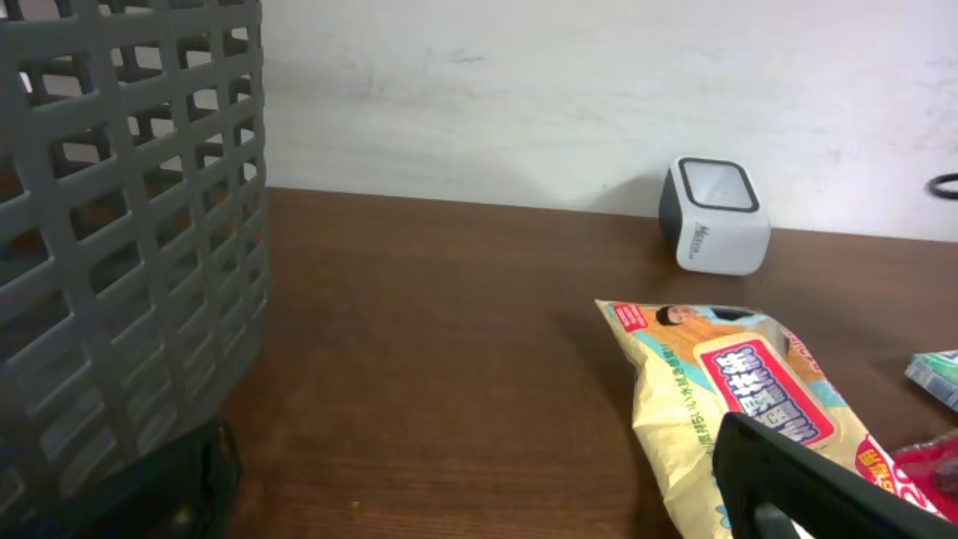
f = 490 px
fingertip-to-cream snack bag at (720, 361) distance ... 0.27 m
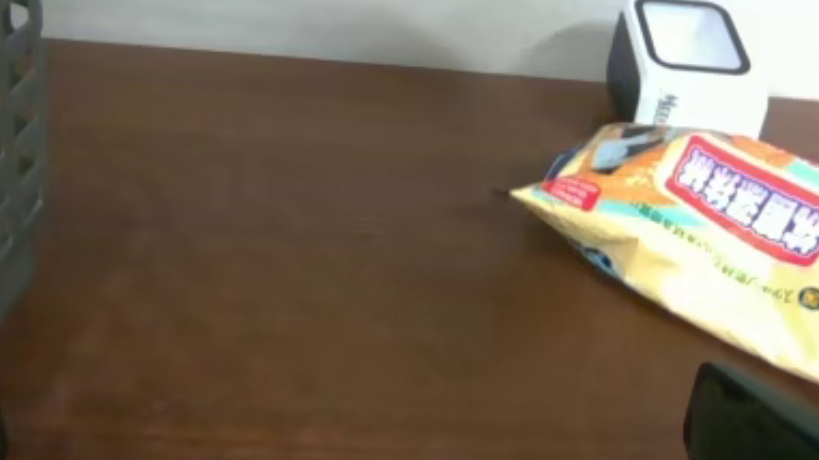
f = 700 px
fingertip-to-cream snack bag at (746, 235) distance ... 0.33 m
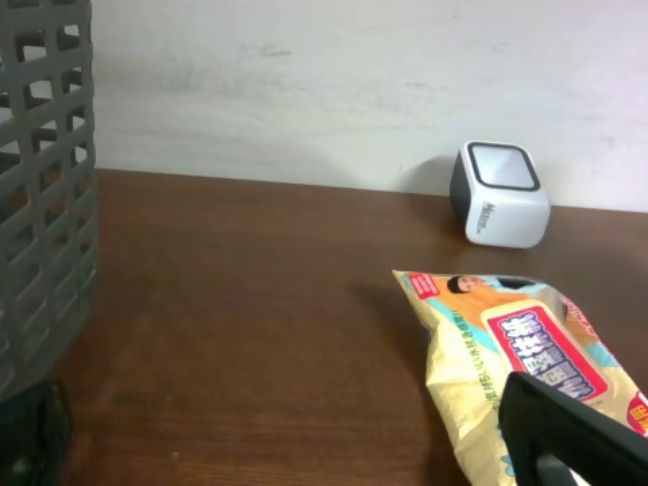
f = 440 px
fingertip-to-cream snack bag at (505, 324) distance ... 0.27 m
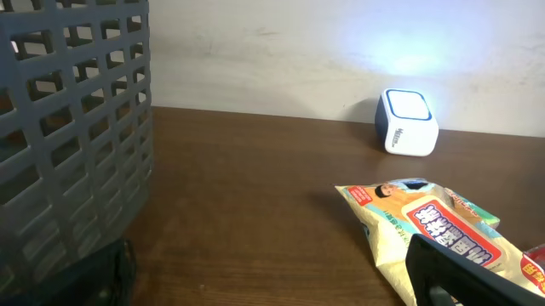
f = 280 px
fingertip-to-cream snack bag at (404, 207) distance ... 0.26 m
